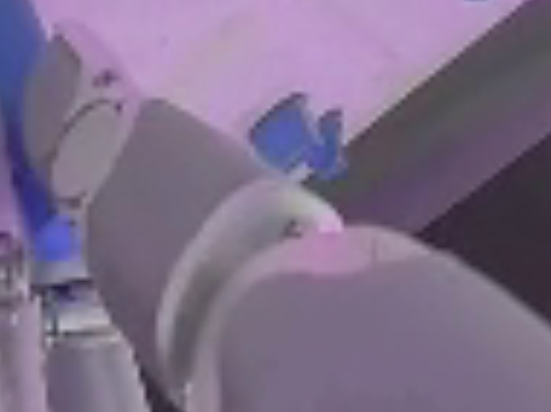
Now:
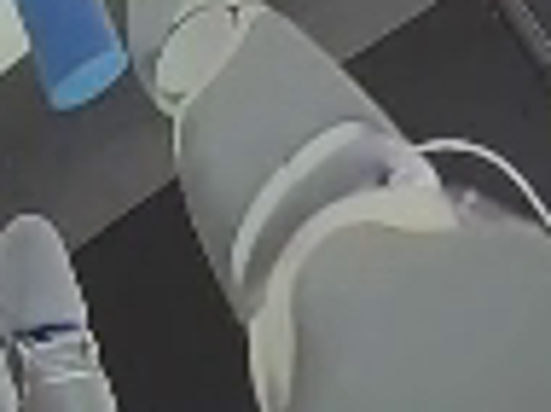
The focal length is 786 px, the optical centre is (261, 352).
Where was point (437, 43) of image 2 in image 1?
out of view
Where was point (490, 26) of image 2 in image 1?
out of view
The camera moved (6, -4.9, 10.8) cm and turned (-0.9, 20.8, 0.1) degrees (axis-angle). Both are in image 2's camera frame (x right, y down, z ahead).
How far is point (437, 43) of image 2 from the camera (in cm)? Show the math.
Same point in image 1: out of view, so can't triangulate
Estimated depth ≈ 66.3 cm
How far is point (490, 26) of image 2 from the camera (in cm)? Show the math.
Same point in image 1: out of view, so can't triangulate
Estimated depth ≈ 66.9 cm
